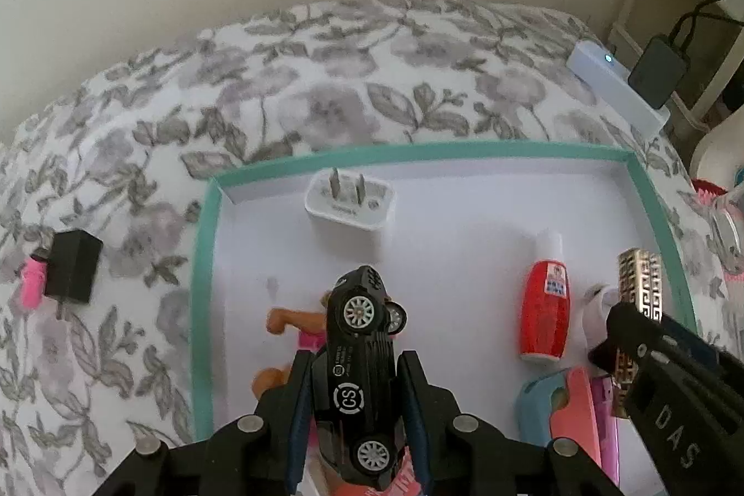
**Question:** Depth-wise, the little pink doll at (303, 321) or the flowery bed cover at (79, 336): which comes first?
**Answer:** the little pink doll

**Question:** Depth-wise, the teal-edged tray at (203, 291) or the black toy car at (360, 381): which comes first?
**Answer:** the black toy car

**Question:** Depth-wise, the small black block at (74, 266) or the white plug at (349, 209): which comes first?
**Answer:** the white plug

**Question:** The black toy car at (360, 381) — how wide is it in reality? (in inches) No need to be exact.
**Answer:** 1 in

